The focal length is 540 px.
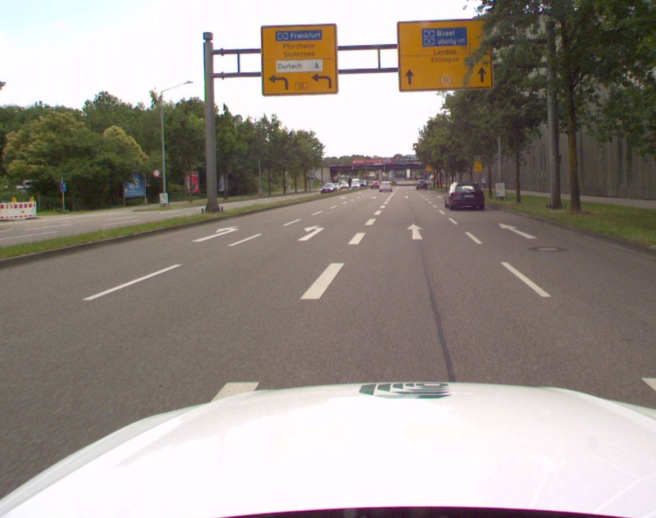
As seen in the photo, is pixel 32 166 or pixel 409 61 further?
pixel 32 166

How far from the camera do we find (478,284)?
308 inches

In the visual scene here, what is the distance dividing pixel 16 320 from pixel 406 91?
1836 centimetres

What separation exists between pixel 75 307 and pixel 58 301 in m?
0.51

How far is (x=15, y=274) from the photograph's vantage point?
393 inches

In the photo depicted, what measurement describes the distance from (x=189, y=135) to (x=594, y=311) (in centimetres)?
4735

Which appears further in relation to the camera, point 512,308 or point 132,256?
point 132,256

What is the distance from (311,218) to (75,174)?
32.6 metres

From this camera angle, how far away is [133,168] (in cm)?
5400

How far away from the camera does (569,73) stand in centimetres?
1812

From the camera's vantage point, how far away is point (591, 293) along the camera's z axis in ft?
22.6

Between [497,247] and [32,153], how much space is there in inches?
1882

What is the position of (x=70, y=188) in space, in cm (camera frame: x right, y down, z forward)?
(-2144, -621, 4907)

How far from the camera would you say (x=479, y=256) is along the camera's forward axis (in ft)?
34.1

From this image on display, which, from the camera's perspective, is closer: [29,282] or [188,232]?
[29,282]

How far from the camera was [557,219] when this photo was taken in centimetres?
1700

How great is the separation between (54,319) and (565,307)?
5.81 meters

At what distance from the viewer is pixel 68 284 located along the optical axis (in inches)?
354

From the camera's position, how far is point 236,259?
1105 cm

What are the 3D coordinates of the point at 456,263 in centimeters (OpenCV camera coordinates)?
(237, 7, 975)

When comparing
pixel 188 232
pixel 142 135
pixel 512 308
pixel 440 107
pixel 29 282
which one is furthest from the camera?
pixel 142 135

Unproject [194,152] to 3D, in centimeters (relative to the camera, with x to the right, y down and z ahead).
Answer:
(-1217, -999, 5189)

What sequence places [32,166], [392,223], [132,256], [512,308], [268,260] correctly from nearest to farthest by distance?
[512,308] < [268,260] < [132,256] < [392,223] < [32,166]
